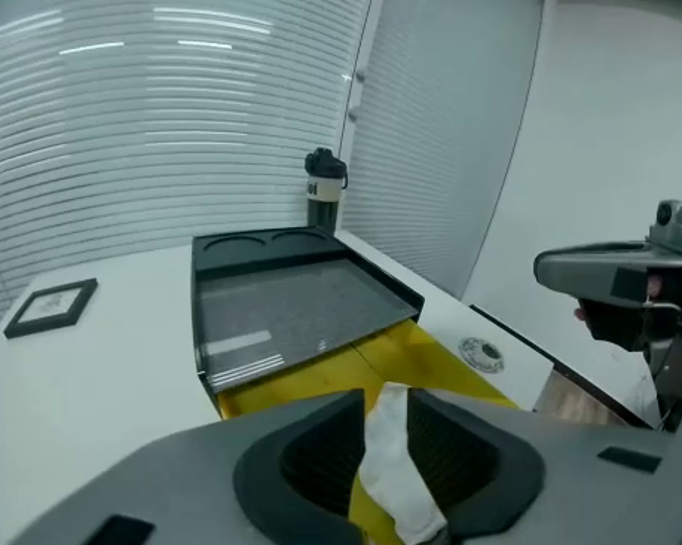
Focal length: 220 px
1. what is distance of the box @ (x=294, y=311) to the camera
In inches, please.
8.1 inches.
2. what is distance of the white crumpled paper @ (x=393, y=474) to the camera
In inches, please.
4.8 inches.
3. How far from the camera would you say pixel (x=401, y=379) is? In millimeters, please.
201 millimeters.
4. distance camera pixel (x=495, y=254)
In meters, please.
1.146 meters.
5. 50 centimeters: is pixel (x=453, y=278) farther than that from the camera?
Yep.
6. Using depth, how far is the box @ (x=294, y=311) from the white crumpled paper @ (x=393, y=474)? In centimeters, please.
15.6 centimeters.
